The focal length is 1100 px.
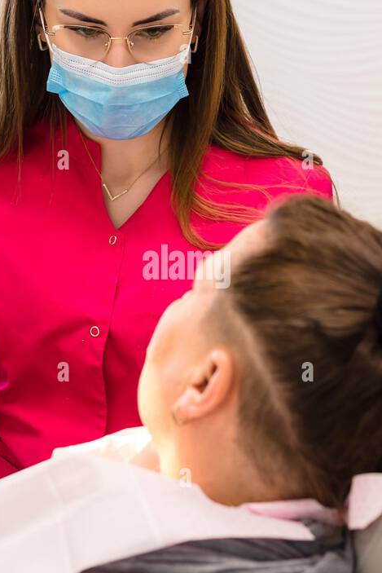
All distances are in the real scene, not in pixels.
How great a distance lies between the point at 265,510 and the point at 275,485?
28 mm

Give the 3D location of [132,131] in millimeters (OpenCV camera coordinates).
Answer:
(-82, -217, 1540)

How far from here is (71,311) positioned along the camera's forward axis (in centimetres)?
154

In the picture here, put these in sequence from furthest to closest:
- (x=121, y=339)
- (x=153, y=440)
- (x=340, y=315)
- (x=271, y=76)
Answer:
(x=271, y=76)
(x=121, y=339)
(x=153, y=440)
(x=340, y=315)

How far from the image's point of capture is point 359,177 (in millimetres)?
2443

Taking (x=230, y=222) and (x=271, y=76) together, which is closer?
(x=230, y=222)

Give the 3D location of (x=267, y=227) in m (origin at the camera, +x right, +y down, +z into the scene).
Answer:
(0.07, -0.06, 1.04)

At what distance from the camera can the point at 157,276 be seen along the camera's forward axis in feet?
5.12

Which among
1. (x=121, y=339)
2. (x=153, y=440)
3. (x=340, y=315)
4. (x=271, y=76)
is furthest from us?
(x=271, y=76)

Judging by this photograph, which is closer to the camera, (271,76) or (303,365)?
(303,365)

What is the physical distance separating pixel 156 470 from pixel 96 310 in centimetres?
40

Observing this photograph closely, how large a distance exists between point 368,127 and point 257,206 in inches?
35.9

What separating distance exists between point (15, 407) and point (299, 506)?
2.18ft

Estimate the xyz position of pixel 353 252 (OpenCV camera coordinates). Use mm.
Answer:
(149, -31, 1003)

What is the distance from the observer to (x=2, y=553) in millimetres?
1079

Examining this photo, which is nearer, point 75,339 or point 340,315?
point 340,315

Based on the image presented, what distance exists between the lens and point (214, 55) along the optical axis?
1583 millimetres

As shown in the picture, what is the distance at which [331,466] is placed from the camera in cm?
100

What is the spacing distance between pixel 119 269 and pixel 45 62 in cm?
34

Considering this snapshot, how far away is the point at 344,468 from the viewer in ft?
3.26

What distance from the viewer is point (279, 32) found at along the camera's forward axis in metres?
2.49

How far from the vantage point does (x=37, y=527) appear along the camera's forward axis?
3.54 ft

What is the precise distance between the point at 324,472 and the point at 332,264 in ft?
0.63
